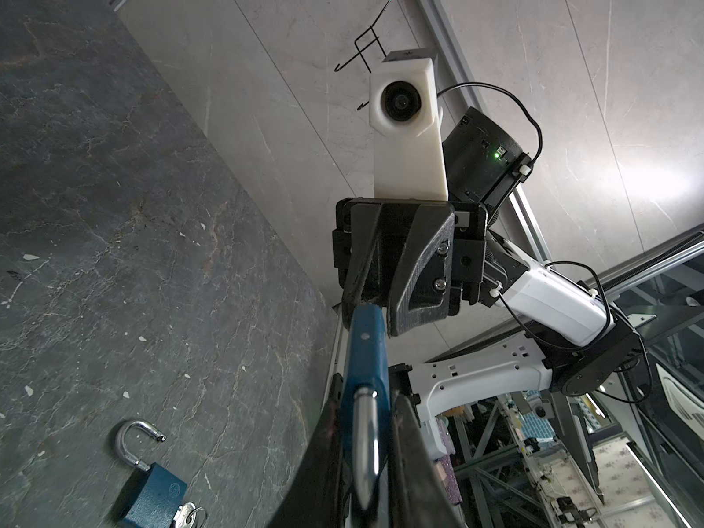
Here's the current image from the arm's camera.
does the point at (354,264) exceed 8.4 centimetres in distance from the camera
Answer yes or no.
yes
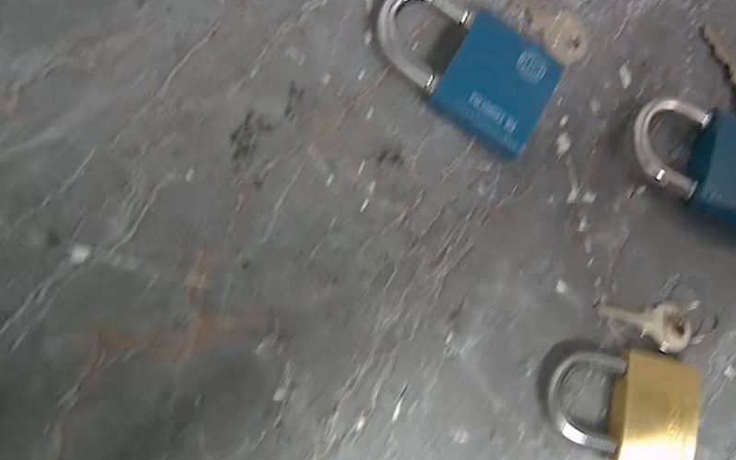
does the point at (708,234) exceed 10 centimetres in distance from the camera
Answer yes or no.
yes
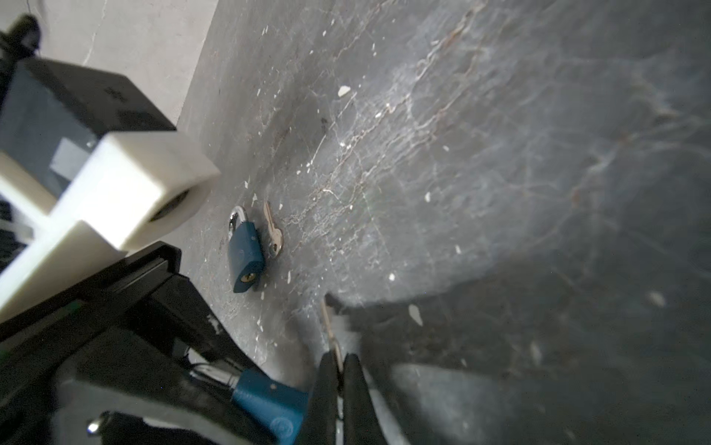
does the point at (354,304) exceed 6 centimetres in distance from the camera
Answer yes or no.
yes
